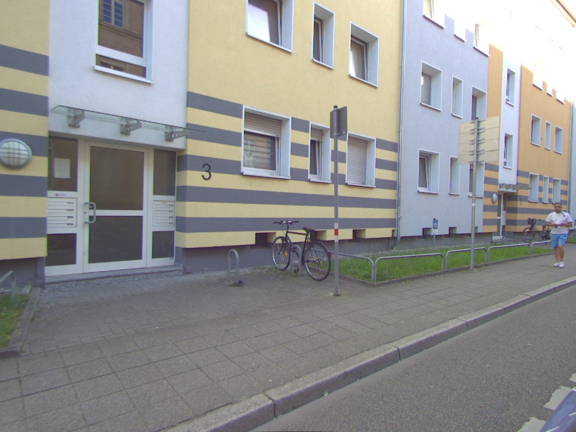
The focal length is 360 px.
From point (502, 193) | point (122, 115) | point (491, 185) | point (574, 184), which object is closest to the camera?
point (122, 115)

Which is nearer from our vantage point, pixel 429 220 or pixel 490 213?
pixel 429 220

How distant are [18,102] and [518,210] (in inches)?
725

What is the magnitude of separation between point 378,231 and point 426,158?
393 centimetres

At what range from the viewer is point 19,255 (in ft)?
16.6

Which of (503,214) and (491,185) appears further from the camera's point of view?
(503,214)

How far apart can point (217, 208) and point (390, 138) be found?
19.7ft

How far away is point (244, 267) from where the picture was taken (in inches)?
292

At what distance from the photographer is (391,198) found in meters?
10.7

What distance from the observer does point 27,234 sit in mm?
5091

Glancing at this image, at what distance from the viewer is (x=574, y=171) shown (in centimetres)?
2054

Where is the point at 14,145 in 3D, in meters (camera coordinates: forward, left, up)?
(4.91, 3.69, 0.92)

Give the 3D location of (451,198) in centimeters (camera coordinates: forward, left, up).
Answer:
(1277, -594, 60)

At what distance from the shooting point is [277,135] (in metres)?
8.37

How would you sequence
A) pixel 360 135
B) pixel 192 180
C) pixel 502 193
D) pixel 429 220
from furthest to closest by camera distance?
pixel 502 193
pixel 429 220
pixel 360 135
pixel 192 180

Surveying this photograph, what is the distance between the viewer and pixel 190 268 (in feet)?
22.3

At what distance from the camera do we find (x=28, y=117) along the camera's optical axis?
16.6 ft

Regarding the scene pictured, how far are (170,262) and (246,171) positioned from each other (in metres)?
2.25

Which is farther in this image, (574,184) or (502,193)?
(574,184)

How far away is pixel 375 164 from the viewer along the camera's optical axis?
10.1 metres

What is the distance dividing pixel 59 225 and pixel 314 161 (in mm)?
5845

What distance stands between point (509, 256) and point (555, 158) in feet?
41.4

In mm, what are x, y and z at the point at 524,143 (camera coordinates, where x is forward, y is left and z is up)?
(16340, -11004, 3231)
